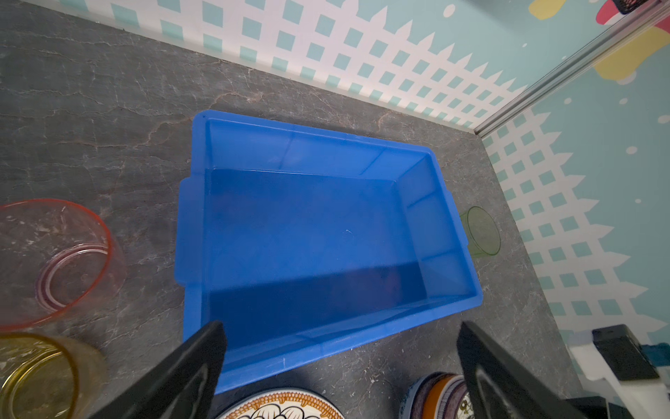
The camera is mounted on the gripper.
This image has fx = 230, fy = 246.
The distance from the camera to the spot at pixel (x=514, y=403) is 0.065m.
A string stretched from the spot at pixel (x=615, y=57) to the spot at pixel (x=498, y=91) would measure 0.220m.
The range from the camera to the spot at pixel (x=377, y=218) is 0.420m.
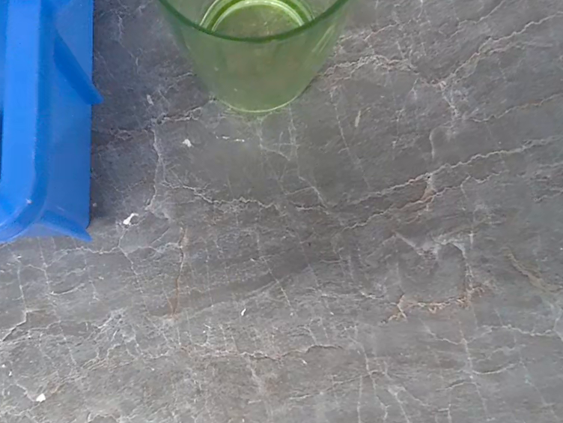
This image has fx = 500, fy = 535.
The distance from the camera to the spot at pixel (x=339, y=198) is 0.256m.
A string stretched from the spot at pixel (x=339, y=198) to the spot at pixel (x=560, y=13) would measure 0.137m.
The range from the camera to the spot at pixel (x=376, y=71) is 0.268m.
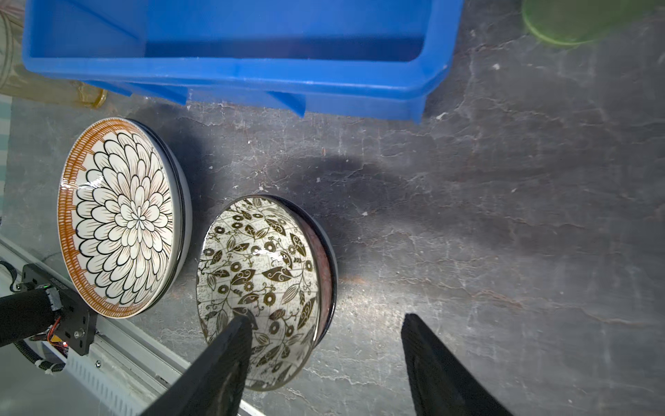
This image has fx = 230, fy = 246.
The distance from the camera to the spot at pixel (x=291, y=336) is 0.181m.
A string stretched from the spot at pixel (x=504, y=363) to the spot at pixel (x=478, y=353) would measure 0.017m.
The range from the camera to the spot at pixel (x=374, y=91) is 0.108m.
